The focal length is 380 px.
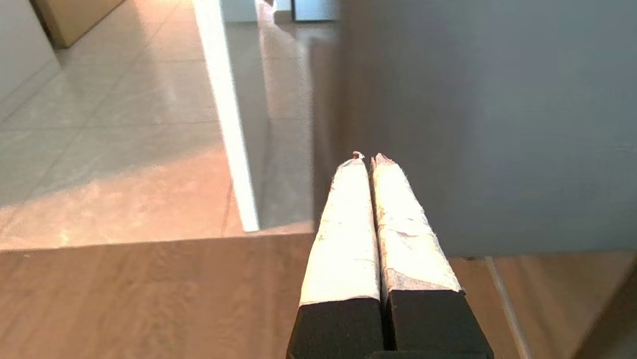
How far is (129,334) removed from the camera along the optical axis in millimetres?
835

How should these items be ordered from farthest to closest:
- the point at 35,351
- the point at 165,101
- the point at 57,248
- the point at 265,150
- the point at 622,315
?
1. the point at 165,101
2. the point at 265,150
3. the point at 57,248
4. the point at 35,351
5. the point at 622,315

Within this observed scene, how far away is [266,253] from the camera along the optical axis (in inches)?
39.16

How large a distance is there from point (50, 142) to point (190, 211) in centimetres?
68.1

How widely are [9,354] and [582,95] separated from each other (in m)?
1.086

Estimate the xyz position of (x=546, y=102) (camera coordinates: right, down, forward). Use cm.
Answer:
(13.6, -4.6, 22.0)

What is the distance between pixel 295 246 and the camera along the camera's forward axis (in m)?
1.008

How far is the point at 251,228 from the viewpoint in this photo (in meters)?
1.048

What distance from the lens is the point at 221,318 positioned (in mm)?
858

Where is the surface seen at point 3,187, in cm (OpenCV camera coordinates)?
(-97.0, 2.6, 120.2)

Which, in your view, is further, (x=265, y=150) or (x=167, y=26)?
(x=167, y=26)

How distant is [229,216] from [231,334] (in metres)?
0.365

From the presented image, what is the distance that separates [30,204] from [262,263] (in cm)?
73.8

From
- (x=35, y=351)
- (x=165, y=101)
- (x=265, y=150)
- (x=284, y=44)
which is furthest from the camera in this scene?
(x=284, y=44)

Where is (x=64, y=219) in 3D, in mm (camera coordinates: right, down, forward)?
(-720, 113, 1098)

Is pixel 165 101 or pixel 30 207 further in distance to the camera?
pixel 165 101

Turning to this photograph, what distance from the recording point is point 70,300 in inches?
35.55

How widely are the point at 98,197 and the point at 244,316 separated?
0.634m

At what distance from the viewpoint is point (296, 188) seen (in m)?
1.181

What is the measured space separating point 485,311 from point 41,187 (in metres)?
1.318

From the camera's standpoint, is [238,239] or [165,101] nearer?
[238,239]

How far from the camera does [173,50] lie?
6.660 ft

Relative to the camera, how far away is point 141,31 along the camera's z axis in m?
2.257
